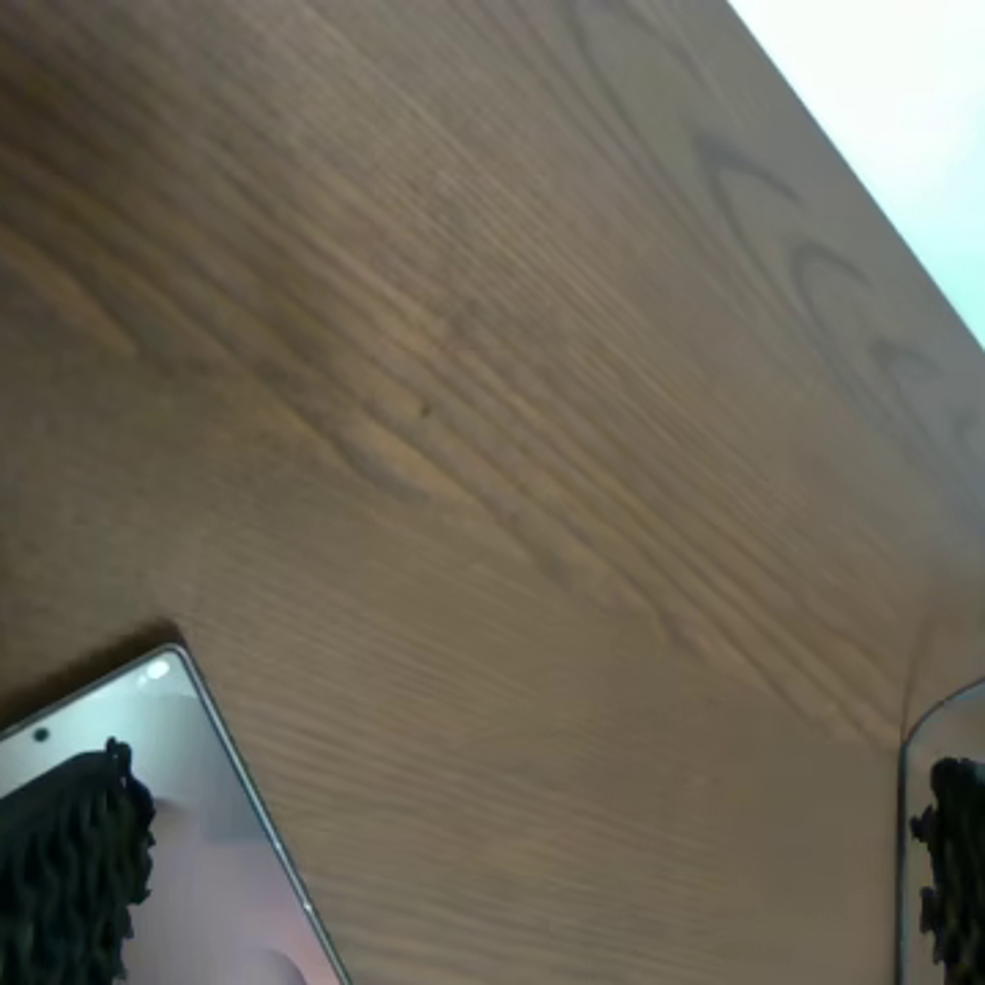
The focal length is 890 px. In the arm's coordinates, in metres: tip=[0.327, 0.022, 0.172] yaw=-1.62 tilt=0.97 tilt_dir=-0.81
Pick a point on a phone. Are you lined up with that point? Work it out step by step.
Phone: at (231, 928)
Spot straight below the gripper: (38, 720)
Offset right in the image ~ 0.058 m
Offset up in the image ~ -0.059 m
Image right, in the arm's axes = (cos(yaw), sin(yaw)) = (cos(-1.62), sin(-1.62)) = (-0.049, -0.999)
Image up, in the arm's axes = (-sin(yaw), cos(yaw)) = (0.999, -0.049)
Move = offset right * image right + offset up * image up = 0.058 * (-0.049, -0.999) + (-0.059) * (0.999, -0.049) = (-0.062, -0.055) m
Goal = tip + move = (0.327, 0.022) + (-0.062, -0.055) = (0.265, -0.033) m
Length of the move = sqrt((-0.062)**2 + (-0.055)**2) = 0.083 m
Lined up (within 0.02 m)? 0.083 >= 0.02, so no
